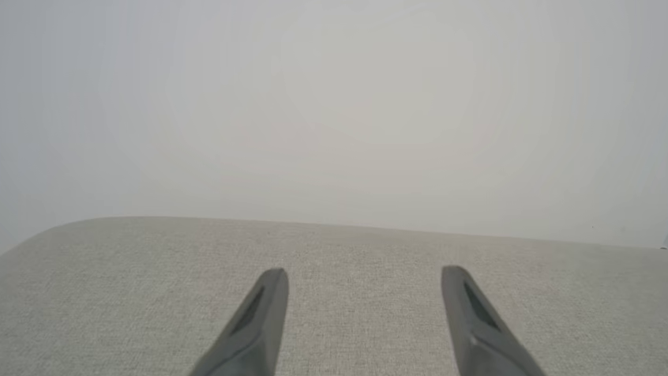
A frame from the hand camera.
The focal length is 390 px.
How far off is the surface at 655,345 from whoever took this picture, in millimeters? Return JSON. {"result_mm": 290}
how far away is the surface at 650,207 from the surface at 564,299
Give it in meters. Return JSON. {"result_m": 0.510}
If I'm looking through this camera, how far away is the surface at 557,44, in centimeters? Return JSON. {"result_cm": 56.5}
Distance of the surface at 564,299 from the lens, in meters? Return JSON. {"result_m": 0.343}
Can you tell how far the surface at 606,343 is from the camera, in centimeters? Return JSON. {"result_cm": 29.0}
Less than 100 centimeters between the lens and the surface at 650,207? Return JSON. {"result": true}
